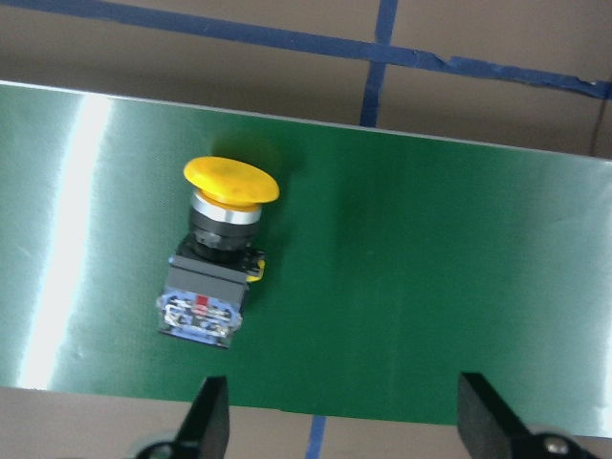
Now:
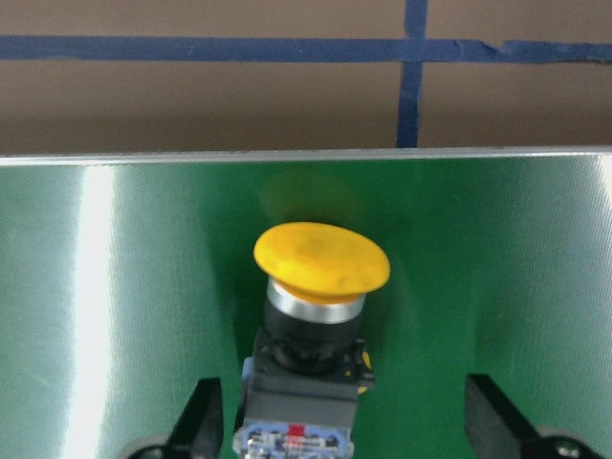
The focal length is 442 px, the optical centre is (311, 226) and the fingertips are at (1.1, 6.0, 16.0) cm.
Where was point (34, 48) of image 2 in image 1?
[86, 8]
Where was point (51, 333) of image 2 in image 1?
[36, 216]
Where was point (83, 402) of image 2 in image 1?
[56, 272]
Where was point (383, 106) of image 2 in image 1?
[351, 93]
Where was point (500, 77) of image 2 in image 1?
[445, 84]
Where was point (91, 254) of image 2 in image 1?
[77, 162]
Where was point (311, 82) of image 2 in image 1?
[296, 66]
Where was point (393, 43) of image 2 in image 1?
[365, 45]
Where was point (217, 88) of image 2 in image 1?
[221, 60]
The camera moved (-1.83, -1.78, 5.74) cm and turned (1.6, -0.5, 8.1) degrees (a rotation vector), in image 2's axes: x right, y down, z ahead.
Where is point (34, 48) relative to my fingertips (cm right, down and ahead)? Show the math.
Same point in image 1: (86, 8)
Lens distortion: small
Without the rotation = (86, 8) rotated by (-1.6, 0.5, -8.1) degrees = (66, 57)
Disparity in x = 66 - 34 = 32 px
Pixels from centre = 66 - 311 = -245 px
Depth = (focal length · move right - pixels from centre · move ahead) / disparity = (442 · (-1.83) - (-245) · 5.74) / 32 = (-808.86 - (-1406.3)) / 32 = 597.44 / 32 = 18.7 cm
Right of the camera = (x - centre x) · depth / focal length = (34 - 311) · 18.7 / 442 = -11.7 cm
Down from the camera = (y - centre y) · depth / focal length = (48 - 226) · 18.7 / 442 = -7.5 cm
From the fingertips = (right, down, depth) - fingertips = (-11.7, -7.5, 18.7) - (1.1, 6.0, 16.0) = (-12.8, -13.5, 2.7) cm
Between the fingers? no
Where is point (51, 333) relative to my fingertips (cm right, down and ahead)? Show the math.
Same point in image 1: (36, 216)
Lens distortion: small
Without the rotation = (36, 216) rotated by (-1.6, 0.5, -8.1) degrees = (43, 267)
Disparity in y = 267 - 333 = -66 px
Pixels from centre = 267 - 226 = 41 px
Depth = (focal length · move down - pixels from centre · move ahead) / disparity = (442 · (-1.78) - 41 · 5.74) / (-66) = (-786.76 - 235.34) / (-66) = -1022.1 / (-66) = 15.5 cm
Right of the camera = (x - centre x) · depth / focal length = (51 - 311) · 15.5 / 442 = -9.1 cm
Down from the camera = (y - centre y) · depth / focal length = (333 - 226) · 15.5 / 442 = 3.8 cm
From the fingertips = (right, down, depth) - fingertips = (-9.1, 3.8, 15.5) - (1.1, 6.0, 16.0) = (-10.2, -2.2, -0.5) cm
Between the fingers? no
